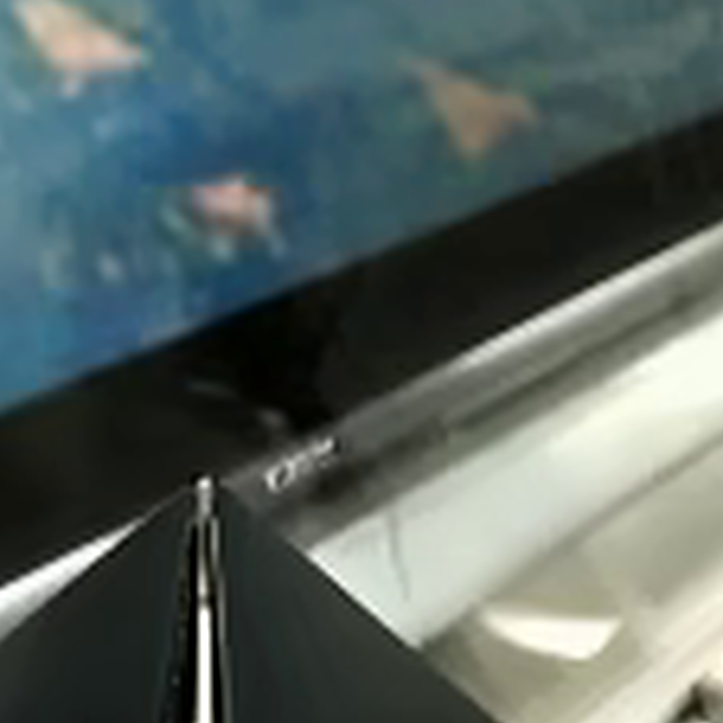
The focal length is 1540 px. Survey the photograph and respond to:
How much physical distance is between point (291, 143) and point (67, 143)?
0.07 m

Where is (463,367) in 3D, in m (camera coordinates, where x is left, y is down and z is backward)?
(-0.032, 0.002, -0.485)

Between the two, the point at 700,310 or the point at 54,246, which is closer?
the point at 54,246

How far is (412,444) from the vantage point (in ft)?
1.55

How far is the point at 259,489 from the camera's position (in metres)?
0.42

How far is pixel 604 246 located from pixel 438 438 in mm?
105

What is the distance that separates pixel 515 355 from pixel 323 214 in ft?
0.32

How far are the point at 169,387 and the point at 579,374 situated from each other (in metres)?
0.17

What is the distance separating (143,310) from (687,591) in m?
0.25

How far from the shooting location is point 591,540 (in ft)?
1.70

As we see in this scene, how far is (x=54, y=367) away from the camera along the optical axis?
37.3 cm

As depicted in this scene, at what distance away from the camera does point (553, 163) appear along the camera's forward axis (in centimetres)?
51.2

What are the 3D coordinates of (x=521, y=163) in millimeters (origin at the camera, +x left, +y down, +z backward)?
(-51, -64, -500)

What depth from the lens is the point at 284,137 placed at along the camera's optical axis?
42.9 cm

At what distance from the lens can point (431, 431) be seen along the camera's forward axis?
0.48m

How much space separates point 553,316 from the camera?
1.692ft

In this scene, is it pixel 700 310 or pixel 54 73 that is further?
pixel 700 310

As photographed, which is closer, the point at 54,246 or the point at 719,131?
the point at 54,246

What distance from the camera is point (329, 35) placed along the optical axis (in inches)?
17.40

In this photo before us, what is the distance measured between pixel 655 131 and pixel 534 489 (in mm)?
141

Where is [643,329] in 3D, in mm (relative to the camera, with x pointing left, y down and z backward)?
(-98, -11, -551)
